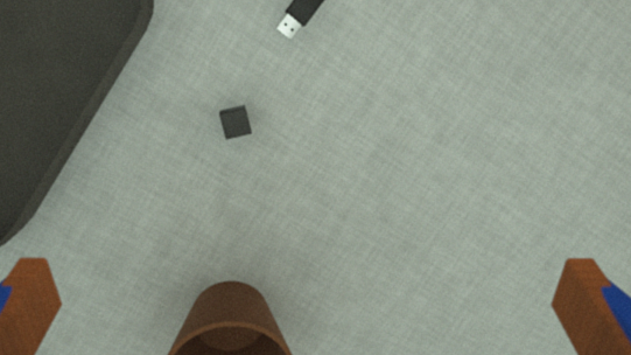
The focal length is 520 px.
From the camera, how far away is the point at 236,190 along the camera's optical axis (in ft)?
1.20

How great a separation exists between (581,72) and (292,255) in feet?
0.81

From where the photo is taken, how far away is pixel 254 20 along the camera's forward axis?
0.34 metres

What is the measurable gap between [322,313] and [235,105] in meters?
0.17

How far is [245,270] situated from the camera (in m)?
0.38

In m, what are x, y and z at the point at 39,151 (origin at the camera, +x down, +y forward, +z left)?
(-0.017, 0.336, 0.179)

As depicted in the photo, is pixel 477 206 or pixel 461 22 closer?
pixel 461 22

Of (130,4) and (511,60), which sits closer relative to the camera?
(130,4)

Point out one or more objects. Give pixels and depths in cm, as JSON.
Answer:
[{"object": "cup", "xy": [229, 345], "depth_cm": 39.1}, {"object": "tray", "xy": [20, 85], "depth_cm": 32.5}, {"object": "block", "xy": [235, 122], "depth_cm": 33.6}, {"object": "plug", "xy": [302, 7], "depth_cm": 33.2}]

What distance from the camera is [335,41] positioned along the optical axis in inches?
13.79

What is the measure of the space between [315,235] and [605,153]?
22.9 cm

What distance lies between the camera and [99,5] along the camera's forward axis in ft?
1.05

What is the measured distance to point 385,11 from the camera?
0.35m

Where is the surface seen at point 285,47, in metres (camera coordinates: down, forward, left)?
(-0.086, 0.346, 0.020)

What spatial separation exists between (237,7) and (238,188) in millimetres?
121

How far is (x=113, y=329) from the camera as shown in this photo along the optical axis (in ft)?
1.24

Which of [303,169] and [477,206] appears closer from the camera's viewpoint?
[303,169]

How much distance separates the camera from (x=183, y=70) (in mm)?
340
